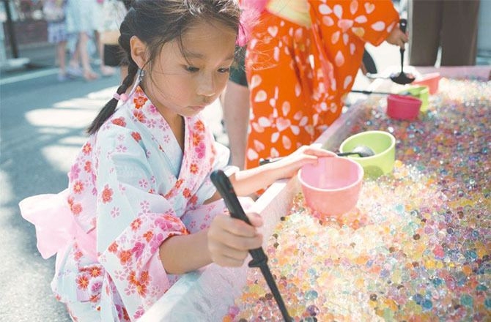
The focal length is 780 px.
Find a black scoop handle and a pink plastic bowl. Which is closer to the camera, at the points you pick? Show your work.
Black scoop handle: at (236, 211), depth ≈ 107.3 cm
Pink plastic bowl: at (331, 185), depth ≈ 157.3 cm
Compare the depths: 107.3 < 157.3
Closer to the camera: black scoop handle
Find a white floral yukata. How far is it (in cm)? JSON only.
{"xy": [130, 210], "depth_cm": 122.9}
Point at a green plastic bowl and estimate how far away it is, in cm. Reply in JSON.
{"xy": [377, 147], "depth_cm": 171.4}
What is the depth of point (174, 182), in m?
1.364
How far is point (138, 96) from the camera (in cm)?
134.0
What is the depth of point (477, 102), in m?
2.030
